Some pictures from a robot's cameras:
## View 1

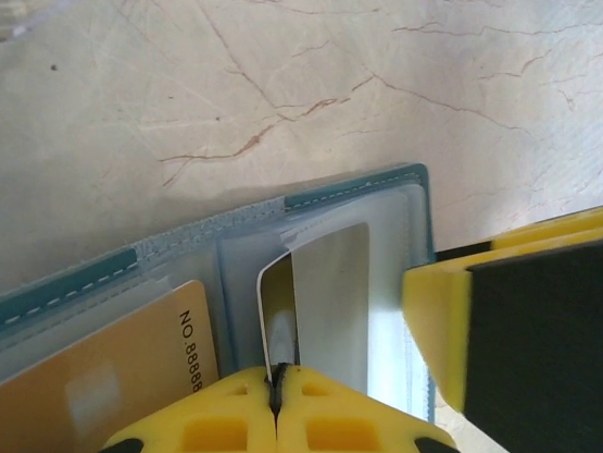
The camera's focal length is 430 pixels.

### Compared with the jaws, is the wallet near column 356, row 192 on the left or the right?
Right.

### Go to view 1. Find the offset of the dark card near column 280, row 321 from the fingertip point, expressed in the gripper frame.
Right 0.1 cm / up 0.5 cm / forward 1.8 cm.

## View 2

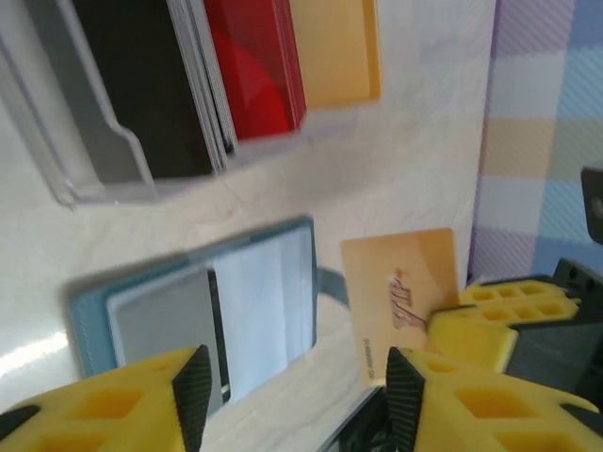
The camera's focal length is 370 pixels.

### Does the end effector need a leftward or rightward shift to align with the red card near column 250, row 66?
Left.

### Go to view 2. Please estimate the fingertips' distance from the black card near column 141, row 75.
9.9 cm.

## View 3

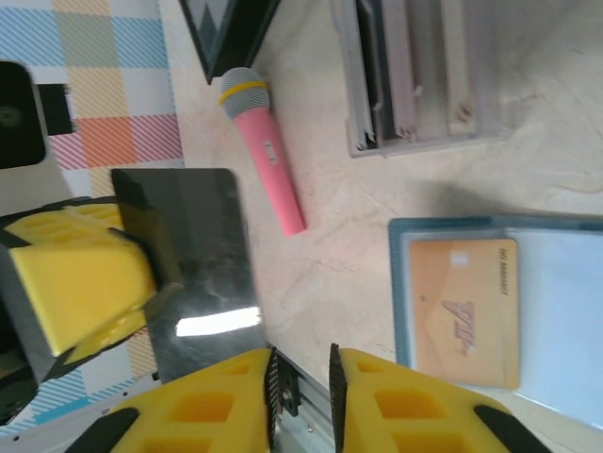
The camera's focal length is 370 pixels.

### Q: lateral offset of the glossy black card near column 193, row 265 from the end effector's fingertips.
Left 3.2 cm.

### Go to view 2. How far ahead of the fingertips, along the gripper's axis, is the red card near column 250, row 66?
8.0 cm.

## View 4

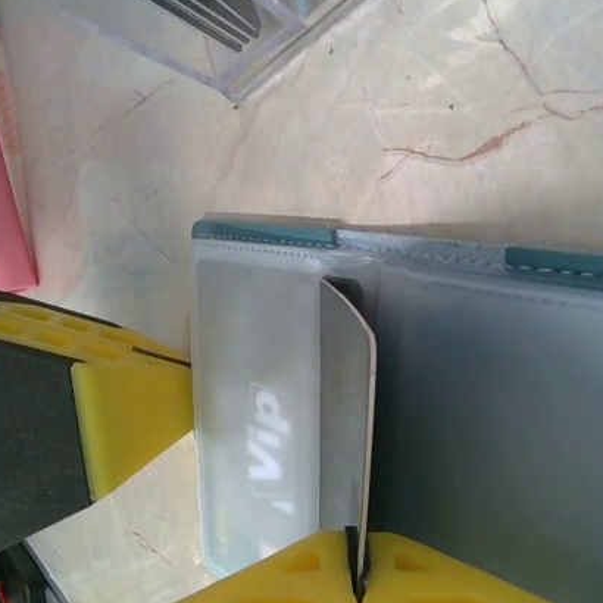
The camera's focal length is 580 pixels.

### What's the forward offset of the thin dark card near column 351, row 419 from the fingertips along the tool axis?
2.5 cm.

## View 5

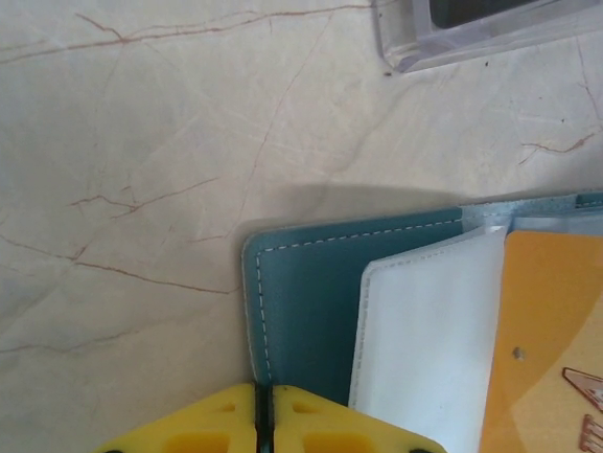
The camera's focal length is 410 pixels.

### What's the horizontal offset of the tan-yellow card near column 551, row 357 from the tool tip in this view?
Right 7.0 cm.

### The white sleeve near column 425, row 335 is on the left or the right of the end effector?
Right.

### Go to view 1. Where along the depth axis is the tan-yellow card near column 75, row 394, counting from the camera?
7.7 cm.

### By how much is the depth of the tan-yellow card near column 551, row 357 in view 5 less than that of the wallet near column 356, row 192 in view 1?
2.4 cm.

